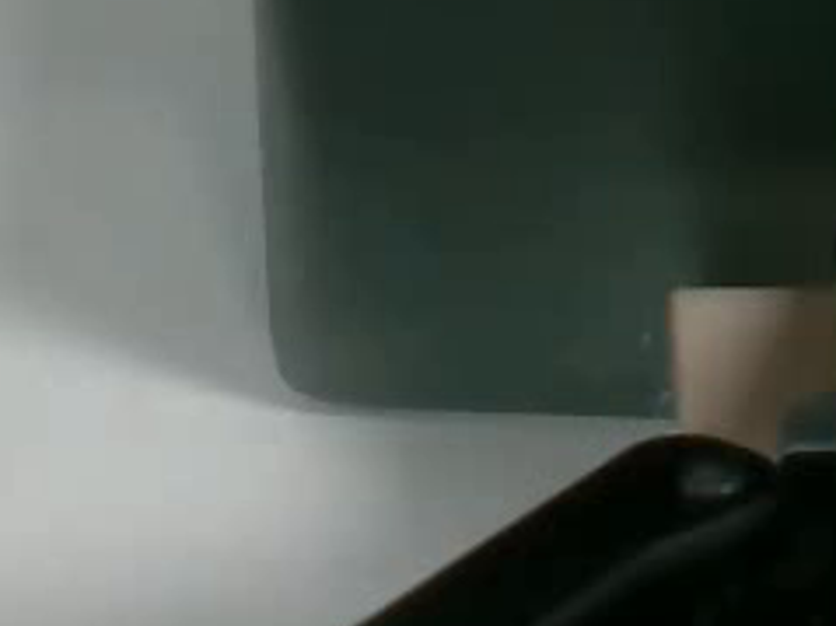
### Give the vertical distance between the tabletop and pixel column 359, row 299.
2.1 in

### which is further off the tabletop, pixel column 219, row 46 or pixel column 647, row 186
pixel column 647, row 186

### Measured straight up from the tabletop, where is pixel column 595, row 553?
6.2 in

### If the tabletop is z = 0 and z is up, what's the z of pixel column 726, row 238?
3.2 in

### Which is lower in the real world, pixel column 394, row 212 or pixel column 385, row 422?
pixel column 385, row 422

